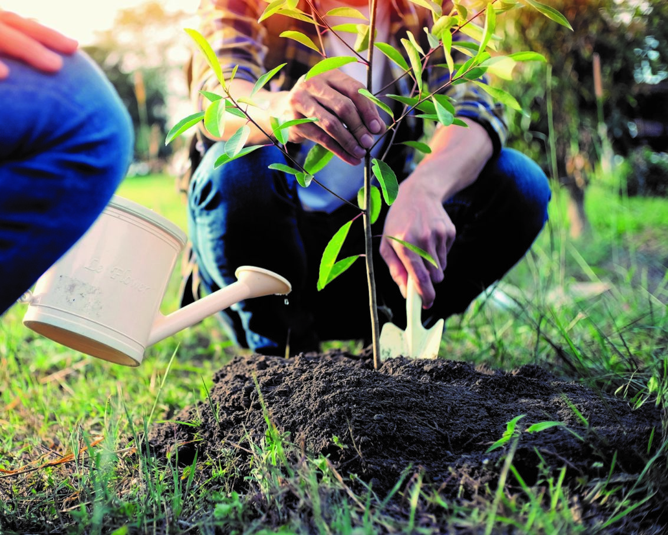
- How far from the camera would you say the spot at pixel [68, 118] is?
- Maybe 98 cm.
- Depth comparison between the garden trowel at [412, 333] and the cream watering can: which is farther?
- That's the garden trowel.
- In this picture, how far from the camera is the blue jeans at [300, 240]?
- Roughly 145 cm.
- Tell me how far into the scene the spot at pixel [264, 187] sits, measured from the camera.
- Roughly 138 cm.
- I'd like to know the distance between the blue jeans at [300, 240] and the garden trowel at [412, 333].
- About 28 cm.
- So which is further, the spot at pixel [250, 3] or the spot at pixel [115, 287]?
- The spot at pixel [250, 3] is further.
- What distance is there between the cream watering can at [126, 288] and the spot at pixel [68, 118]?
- It comes to 23 cm.
